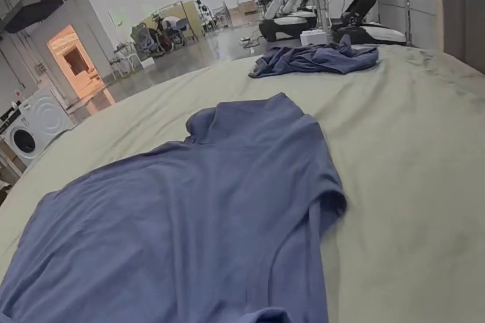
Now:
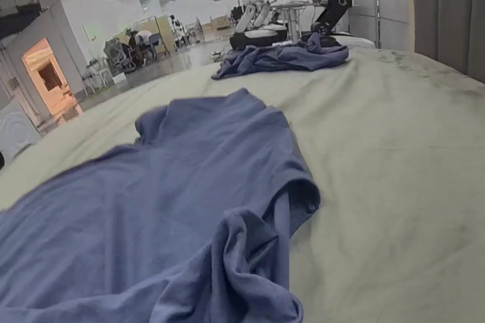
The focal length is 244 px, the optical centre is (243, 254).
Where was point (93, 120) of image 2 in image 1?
[133, 112]
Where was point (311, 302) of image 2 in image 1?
[336, 286]
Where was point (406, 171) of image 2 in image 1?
[421, 183]
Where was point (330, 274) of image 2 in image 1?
[351, 266]
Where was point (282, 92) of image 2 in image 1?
[317, 99]
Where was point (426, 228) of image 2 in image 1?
[431, 234]
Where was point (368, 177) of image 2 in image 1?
[388, 187]
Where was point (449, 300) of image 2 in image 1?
[442, 294]
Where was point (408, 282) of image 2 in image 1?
[411, 276]
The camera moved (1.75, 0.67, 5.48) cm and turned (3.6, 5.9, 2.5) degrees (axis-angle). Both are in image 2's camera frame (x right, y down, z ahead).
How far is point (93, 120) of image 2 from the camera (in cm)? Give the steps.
Same point in image 1: (133, 112)
Lens distortion: too large to triangulate
Estimated depth ≈ 58.7 cm
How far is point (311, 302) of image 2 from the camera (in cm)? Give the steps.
Same point in image 1: (336, 286)
Lens distortion: too large to triangulate
Estimated depth ≈ 15.1 cm
